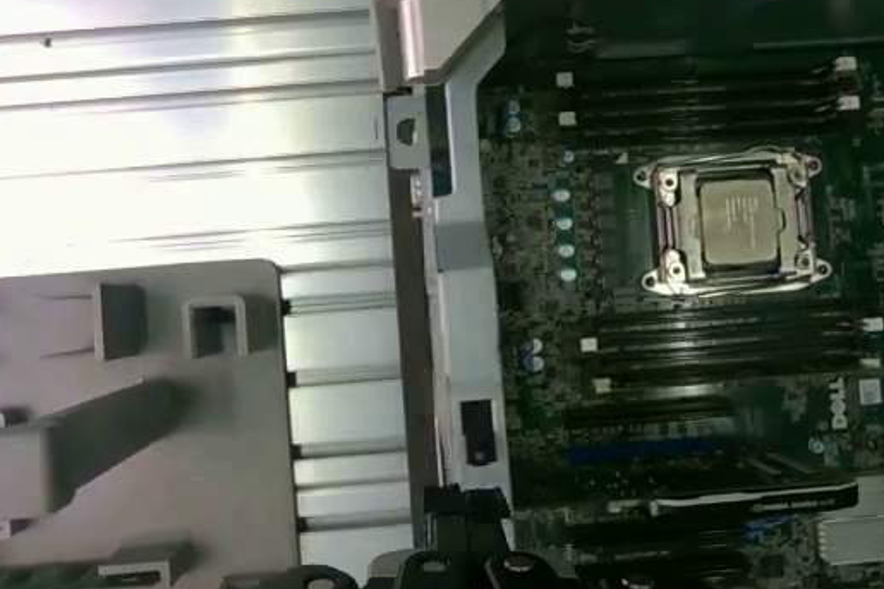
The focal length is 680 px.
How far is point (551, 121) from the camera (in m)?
0.358
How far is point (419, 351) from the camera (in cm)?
35.3
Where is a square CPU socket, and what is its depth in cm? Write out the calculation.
Position in the image: (738, 213)
Opposite edges: (737, 179), (744, 267)
Span in pixels = √((744 - 737)² + (267 - 179)²) = 88 px
Actual span ≈ 4.6 cm
Depth = focal length · actual span / span in pixels = 680 · 4.6 / 88 = 35.5 cm
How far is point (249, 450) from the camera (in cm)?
36.3
